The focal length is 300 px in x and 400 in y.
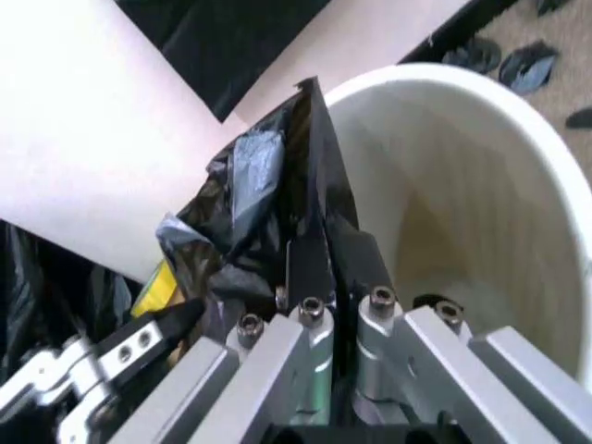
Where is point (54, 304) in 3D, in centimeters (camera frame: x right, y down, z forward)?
(-48.8, 12.3, 61.2)

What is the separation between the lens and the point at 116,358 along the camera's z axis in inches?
6.96

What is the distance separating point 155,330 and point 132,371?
21mm

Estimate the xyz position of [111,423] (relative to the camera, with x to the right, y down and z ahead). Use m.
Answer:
(-0.103, 0.085, 0.170)

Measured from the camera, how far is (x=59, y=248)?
0.63 metres

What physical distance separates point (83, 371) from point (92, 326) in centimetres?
58.7

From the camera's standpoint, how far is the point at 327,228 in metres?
0.12

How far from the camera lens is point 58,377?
0.18 m

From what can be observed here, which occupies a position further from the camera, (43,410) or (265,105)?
(265,105)

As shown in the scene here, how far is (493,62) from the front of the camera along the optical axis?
46.1 centimetres

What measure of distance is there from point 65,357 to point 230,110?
36.5cm

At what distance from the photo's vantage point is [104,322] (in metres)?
0.67

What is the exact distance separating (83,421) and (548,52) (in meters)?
0.60

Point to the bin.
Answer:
[444, 194]

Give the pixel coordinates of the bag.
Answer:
[277, 213]

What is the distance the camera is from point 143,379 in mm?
187

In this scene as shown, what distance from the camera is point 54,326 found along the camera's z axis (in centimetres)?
60.8
